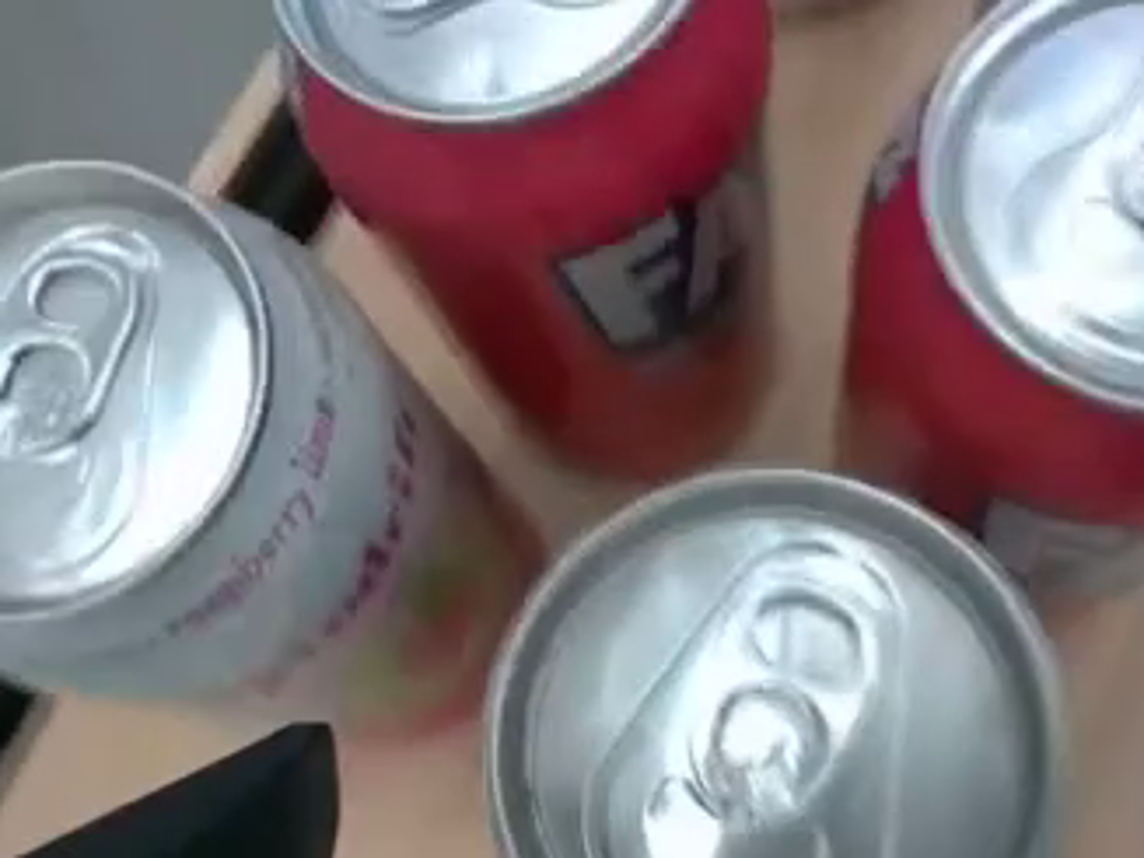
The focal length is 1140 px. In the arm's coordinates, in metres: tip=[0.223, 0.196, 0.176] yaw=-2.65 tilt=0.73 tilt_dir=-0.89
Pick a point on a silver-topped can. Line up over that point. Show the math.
Silver-topped can: at (767, 751)
Where the gripper would land: (752, 778)
Offset right in the image ≈ 0.001 m
Offset up in the image ≈ 0.003 m
Image right, in the arm's axes = (cos(yaw), sin(yaw)) = (cos(-2.65), sin(-2.65)) = (-0.882, -0.472)
Image up, in the arm's axes = (-sin(yaw), cos(yaw)) = (0.472, -0.882)
Move = offset right × image right + offset up × image up = 0.001 × (-0.882, -0.472) + 0.003 × (0.472, -0.882) = (0.001, -0.003) m
New position = tip + move = (0.223, 0.196) + (0.001, -0.003) = (0.224, 0.193) m
Distance to move = √(0.001² + (-0.003)²) = 0.003 m
Lined up before the move (within 0.02 m)? 0.003 < 0.02, so yes
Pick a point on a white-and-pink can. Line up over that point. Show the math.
White-and-pink can: at (78, 429)
Where the gripper would land: (752, 778)
Offset right in the image ≈ -0.067 m
Offset up in the image ≈ 0.035 m
Image right, in the arm's axes = (cos(yaw), sin(yaw)) = (cos(-2.65), sin(-2.65)) = (-0.882, -0.472)
Image up, in the arm's axes = (-sin(yaw), cos(yaw)) = (0.472, -0.882)
Move = offset right × image right + offset up × image up = -0.067 × (-0.882, -0.472) + 0.035 × (0.472, -0.882) = (0.076, 0.001) m
New position = tip + move = (0.223, 0.196) + (0.076, 0.001) = (0.299, 0.197) m
Distance to move = √(0.076² + 0.001²) = 0.076 m
Lined up before the move (within 0.02 m)? 0.076 ≥ 0.02, so no
